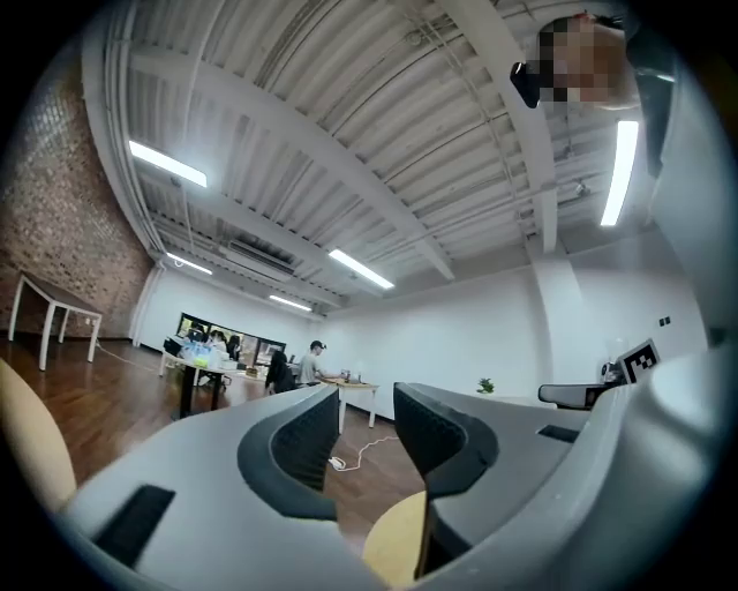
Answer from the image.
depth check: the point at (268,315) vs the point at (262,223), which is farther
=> The point at (268,315).
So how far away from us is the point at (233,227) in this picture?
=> 2.58m.
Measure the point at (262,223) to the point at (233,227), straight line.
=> 0.88m.
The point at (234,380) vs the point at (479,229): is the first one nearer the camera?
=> No.
